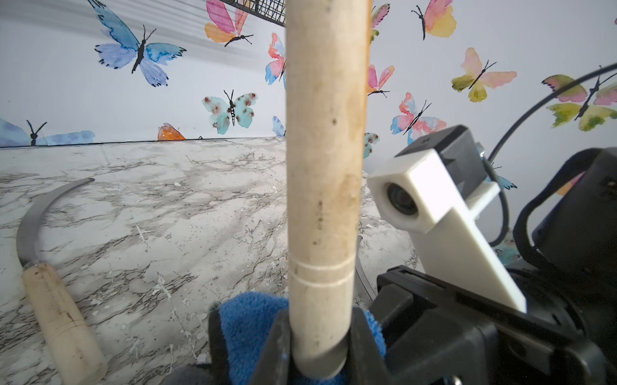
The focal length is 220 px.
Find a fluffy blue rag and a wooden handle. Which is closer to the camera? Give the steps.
Fluffy blue rag: pixel (243, 308), depth ≈ 9.8 cm
Wooden handle: pixel (326, 67), depth ≈ 4.7 cm
Comparison: 4.7 < 9.8
Closer to the camera: wooden handle
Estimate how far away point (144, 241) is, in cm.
28.4
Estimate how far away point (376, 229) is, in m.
0.473
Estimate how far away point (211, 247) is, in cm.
30.9
